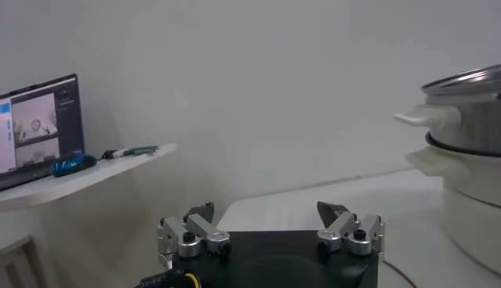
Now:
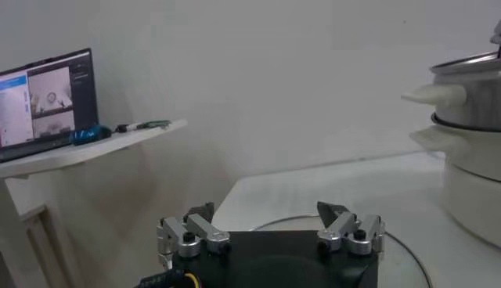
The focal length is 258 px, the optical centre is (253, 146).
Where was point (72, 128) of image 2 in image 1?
[57, 156]
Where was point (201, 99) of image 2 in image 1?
[191, 122]
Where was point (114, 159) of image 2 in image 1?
[103, 185]
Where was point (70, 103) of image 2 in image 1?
[55, 130]
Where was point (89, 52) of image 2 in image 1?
[75, 78]
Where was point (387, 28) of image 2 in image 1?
[375, 46]
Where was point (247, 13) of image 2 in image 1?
[235, 35]
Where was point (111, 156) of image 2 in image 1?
[99, 183]
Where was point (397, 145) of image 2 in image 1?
[392, 162]
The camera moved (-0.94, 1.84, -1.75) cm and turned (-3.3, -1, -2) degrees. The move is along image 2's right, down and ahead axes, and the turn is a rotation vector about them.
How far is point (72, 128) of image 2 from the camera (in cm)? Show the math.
In image 1: (57, 156)
Lens distortion: small
Corrected for the turn = (57, 156) rotated by (3.3, 1, 2) degrees = (64, 134)
Parallax in x = 64 - 72 = -8 px, too small to triangulate
Estimated depth ≈ 71.2 cm
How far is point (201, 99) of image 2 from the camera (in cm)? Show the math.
In image 1: (191, 122)
Lens distortion: small
Corrected for the turn = (191, 122) rotated by (3.3, 1, 2) degrees = (196, 105)
Parallax in y = 105 - 99 = 6 px, too small to triangulate
Estimated depth ≈ 76.1 cm
